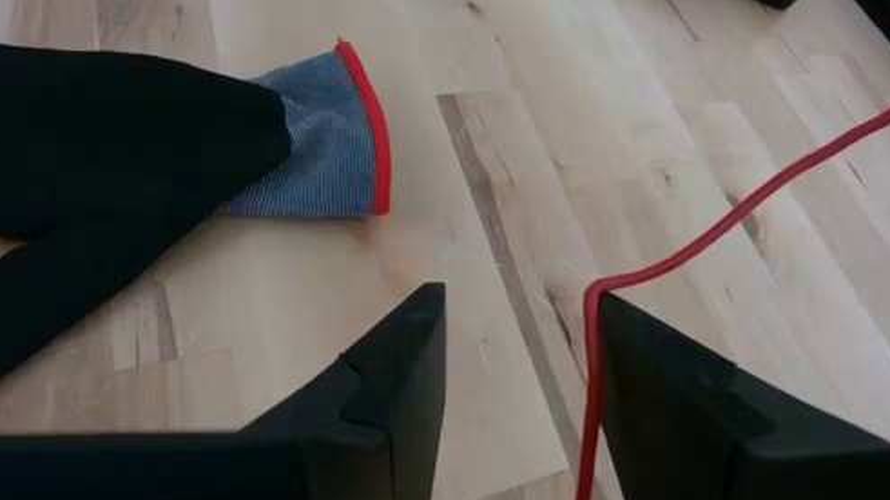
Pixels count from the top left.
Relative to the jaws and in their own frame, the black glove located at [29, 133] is 157 millimeters to the left, 12 millimeters up and 96 millimeters forward.
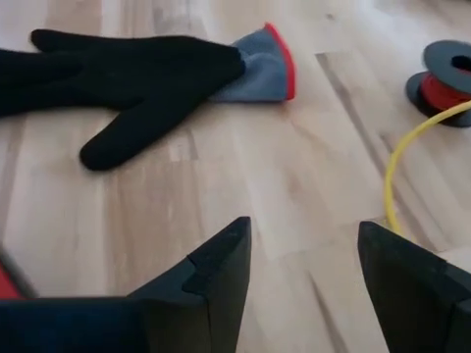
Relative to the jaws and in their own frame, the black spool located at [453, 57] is 126 millimeters to the right, 58 millimeters up and 165 millimeters forward.
